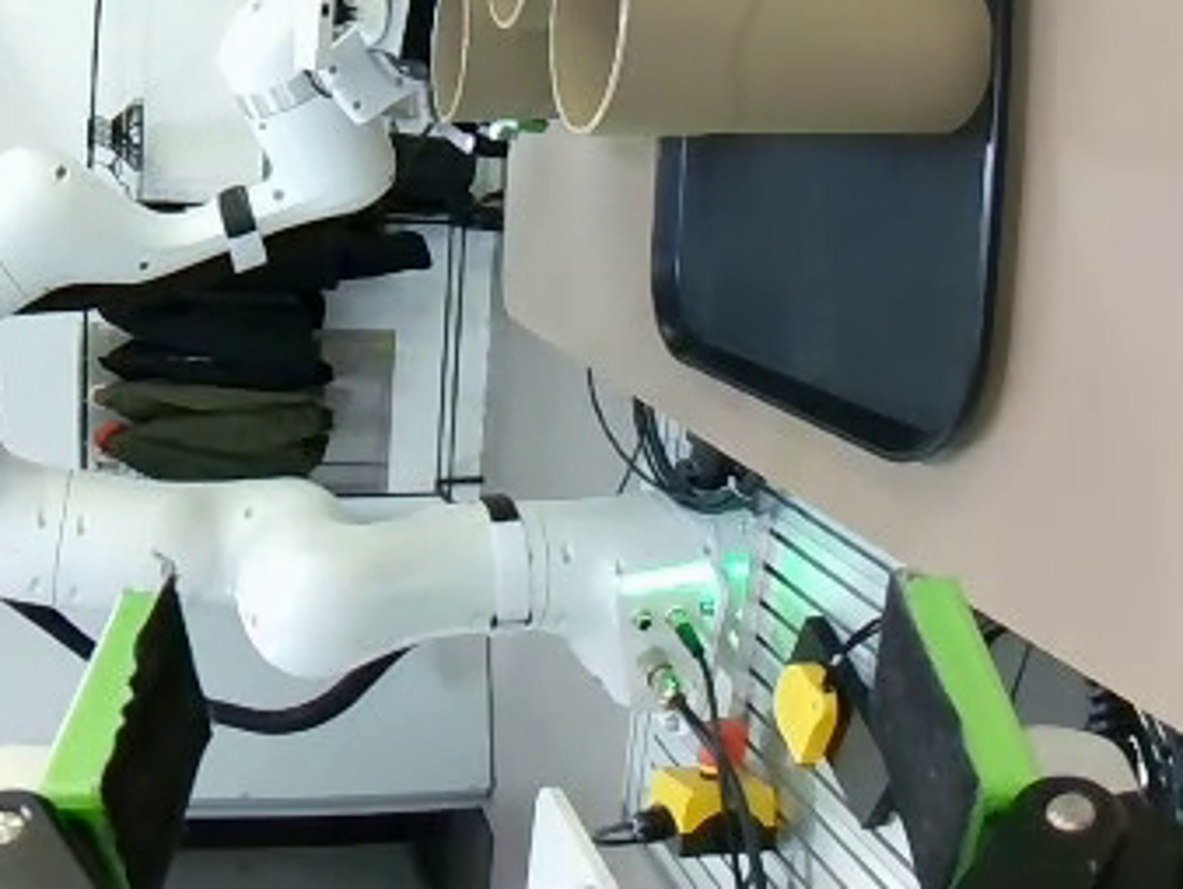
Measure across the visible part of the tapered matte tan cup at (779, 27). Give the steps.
Actual size ≈ 17.0 cm
Endpoints: (555, 15), (988, 39)
Size in the image = sqrt((988 - 555)^2 + (39 - 15)^2) = 434 px
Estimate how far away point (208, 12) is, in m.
4.12
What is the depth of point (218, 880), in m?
5.19
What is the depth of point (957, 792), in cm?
10.4
